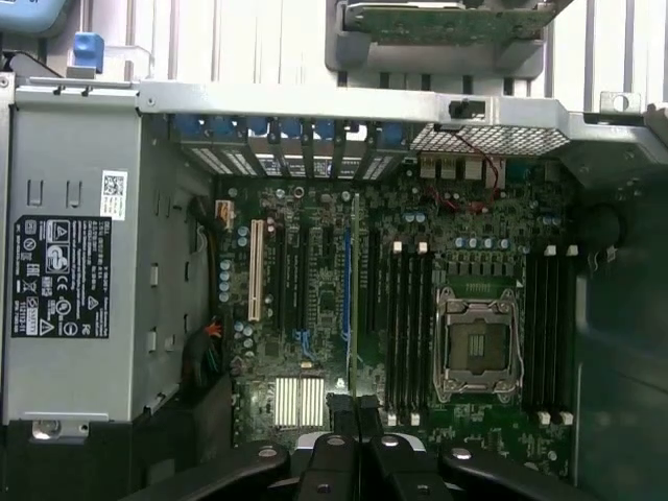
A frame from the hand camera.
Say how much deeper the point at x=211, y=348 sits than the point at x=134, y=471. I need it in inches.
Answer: 4.2 in
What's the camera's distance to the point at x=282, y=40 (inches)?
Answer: 15.1 in
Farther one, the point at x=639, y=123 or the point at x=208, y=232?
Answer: the point at x=208, y=232
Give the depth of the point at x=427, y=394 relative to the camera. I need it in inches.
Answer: 14.4 in
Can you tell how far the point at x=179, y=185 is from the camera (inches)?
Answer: 11.0 in
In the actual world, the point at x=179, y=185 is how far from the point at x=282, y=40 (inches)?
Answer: 7.7 in
